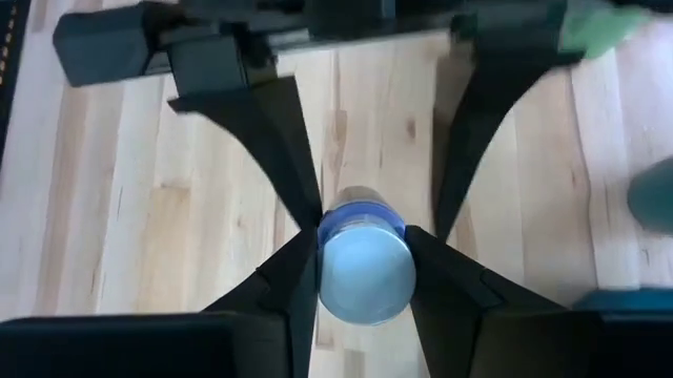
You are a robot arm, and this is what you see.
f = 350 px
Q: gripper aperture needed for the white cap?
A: Roughly 2.4 cm.
